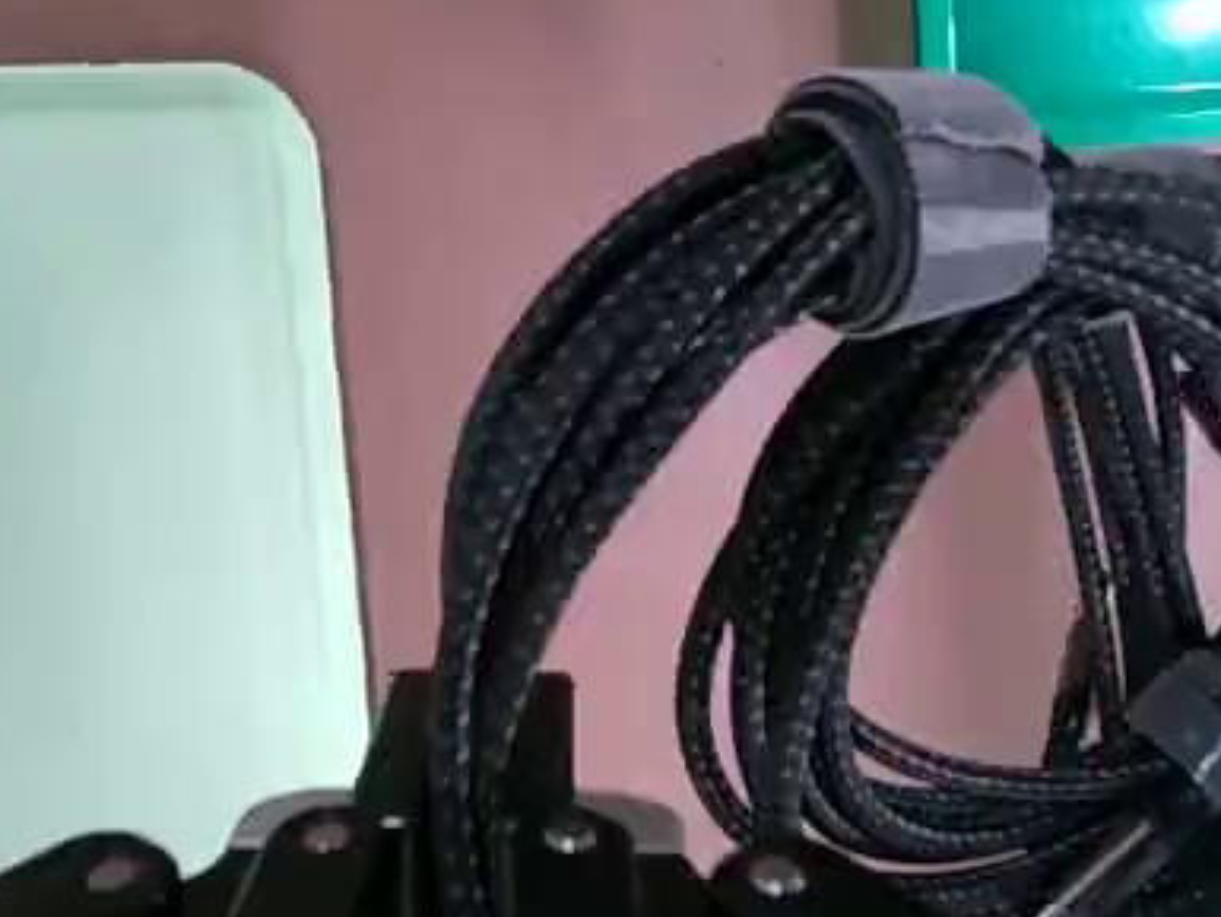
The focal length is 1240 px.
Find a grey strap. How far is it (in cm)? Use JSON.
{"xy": [946, 185], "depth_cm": 13.0}
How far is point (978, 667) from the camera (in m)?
0.535
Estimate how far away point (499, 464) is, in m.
0.128
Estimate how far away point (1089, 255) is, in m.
0.143
